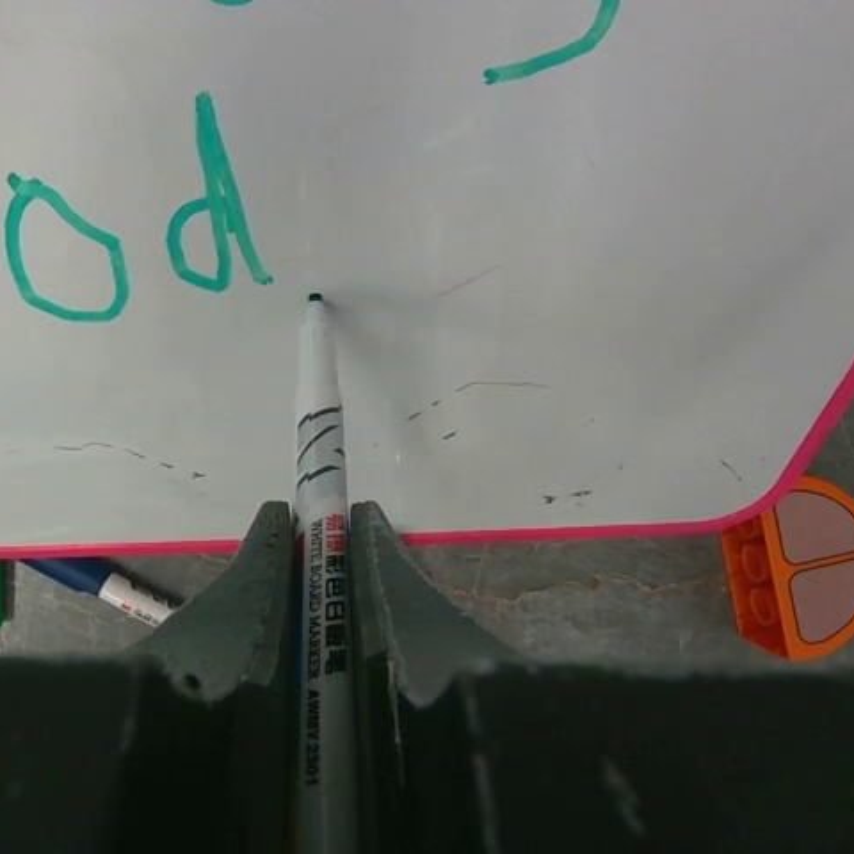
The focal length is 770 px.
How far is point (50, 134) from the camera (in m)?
0.150
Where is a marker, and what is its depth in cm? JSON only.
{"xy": [324, 639], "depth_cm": 10.5}
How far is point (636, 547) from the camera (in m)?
0.285
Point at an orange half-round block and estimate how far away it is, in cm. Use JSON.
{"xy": [801, 552], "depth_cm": 25.5}
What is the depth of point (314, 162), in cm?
15.6
